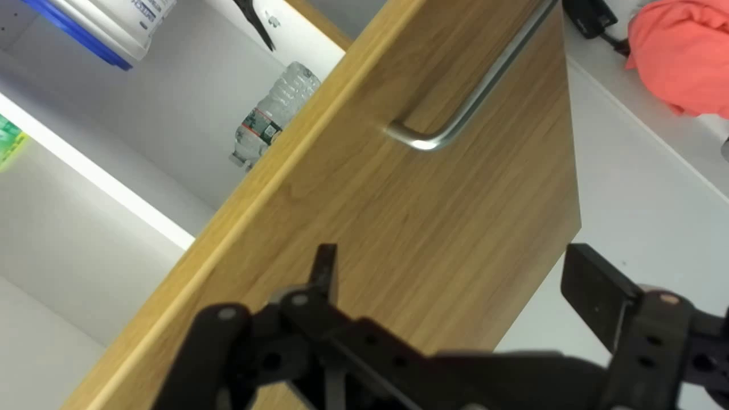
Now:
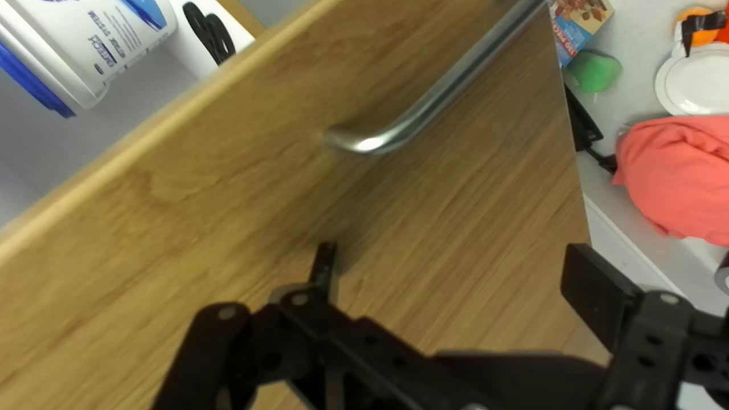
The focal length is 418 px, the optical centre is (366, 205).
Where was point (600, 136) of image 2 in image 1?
[614, 20]
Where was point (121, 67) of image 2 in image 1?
[160, 19]
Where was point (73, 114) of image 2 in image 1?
[130, 66]
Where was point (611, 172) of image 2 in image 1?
[626, 56]
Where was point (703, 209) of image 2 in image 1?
[710, 85]
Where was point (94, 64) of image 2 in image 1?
[139, 21]
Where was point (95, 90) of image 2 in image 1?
[143, 43]
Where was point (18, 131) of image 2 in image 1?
[87, 84]
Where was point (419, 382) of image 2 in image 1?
on the gripper
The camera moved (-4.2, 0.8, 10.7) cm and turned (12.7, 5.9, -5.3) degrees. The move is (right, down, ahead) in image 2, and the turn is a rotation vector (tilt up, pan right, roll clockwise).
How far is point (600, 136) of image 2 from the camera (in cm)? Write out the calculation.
In image 1: (614, 20)
Lens distortion: small
Corrected for the turn = (614, 20) rotated by (-12.7, -5.9, 5.3) degrees = (556, 148)
Shift in x = 556 - 600 = -44 px
Pixels from centre = 556 - 366 = 190 px
Depth = (focal length * move right - pixels from centre * move ahead) / shift = (418 * (-4.2) - 190 * 10.7) / (-44) = (-1755.6 - 2033) / (-44) = -3788.6 / (-44) = 86.1 cm
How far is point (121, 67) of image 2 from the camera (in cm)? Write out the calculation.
In image 1: (160, 19)
Lens distortion: small
Corrected for the turn = (160, 19) rotated by (-12.7, -5.9, 5.3) degrees = (136, 95)
Shift in y = 95 - 67 = 28 px
Pixels from centre = 95 - 205 = -110 px
Depth = (focal length * move down - pixels from centre * move ahead) / shift = (418 * 0.8 - (-110) * 10.7) / 28 = (334.4 - (-1177)) / 28 = 1511.4 / 28 = 54.0 cm
